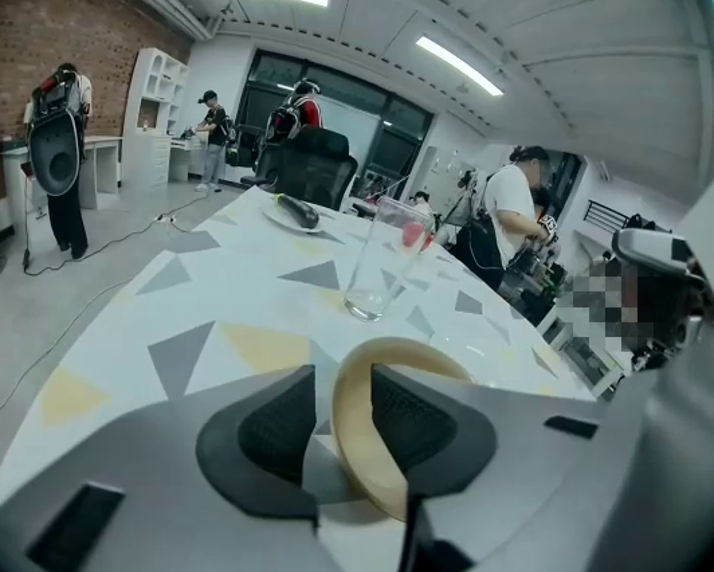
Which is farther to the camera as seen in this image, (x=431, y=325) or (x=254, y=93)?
(x=254, y=93)

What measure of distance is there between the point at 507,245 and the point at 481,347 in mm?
1119

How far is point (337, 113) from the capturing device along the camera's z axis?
294.0 centimetres

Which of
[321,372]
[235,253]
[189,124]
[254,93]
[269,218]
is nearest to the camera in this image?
[321,372]

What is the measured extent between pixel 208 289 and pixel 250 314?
0.054 meters

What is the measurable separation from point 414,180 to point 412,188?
16.9 centimetres

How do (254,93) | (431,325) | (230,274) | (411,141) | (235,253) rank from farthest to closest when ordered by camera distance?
(411,141) > (254,93) > (431,325) > (235,253) > (230,274)

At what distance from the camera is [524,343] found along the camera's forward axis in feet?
1.084

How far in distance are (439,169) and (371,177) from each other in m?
1.343

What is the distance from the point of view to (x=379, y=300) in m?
0.222

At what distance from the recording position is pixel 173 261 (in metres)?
0.179

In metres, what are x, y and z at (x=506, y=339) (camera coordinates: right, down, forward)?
(0.271, 0.100, 0.322)

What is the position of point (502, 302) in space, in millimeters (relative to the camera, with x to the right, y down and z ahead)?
(387, 50, 480)

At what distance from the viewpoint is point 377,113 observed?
10.092ft

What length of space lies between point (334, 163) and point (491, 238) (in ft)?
3.467

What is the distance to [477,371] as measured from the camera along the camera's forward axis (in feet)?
0.738

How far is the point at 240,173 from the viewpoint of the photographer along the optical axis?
2.920 m

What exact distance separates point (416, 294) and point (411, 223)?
0.188 meters

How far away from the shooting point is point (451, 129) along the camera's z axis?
3180mm

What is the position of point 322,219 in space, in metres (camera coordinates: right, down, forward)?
(-0.089, -0.174, 0.505)

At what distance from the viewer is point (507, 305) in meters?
0.479

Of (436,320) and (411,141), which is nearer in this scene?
(436,320)
